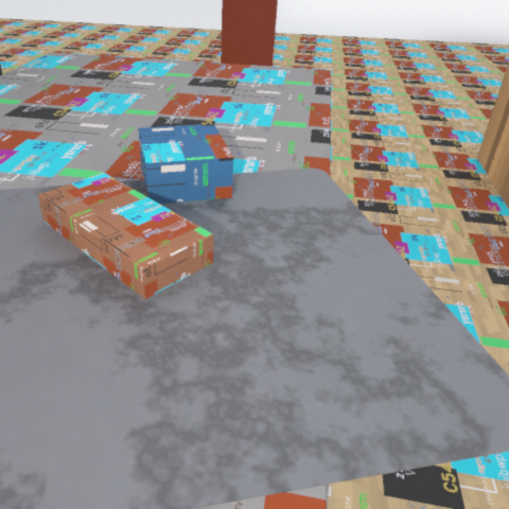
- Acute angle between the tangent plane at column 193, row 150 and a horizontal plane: 0°
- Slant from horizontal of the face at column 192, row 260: 90°
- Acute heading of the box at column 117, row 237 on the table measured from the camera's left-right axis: 42°
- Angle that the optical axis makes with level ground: 34°
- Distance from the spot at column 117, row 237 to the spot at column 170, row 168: 4.4 inches
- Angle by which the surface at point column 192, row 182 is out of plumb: 0°
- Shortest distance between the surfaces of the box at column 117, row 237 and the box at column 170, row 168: 0.9 inches
